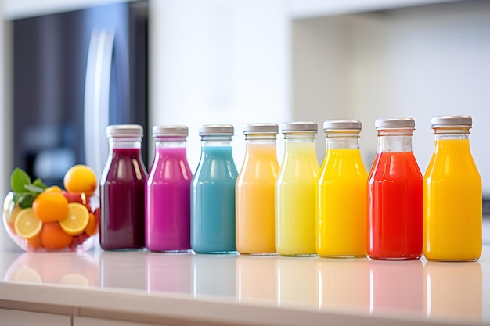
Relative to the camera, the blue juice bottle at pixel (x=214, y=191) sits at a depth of 1.41 meters.
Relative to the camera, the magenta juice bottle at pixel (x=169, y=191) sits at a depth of 1.44 meters.
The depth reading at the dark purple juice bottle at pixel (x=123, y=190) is 1.47 meters.
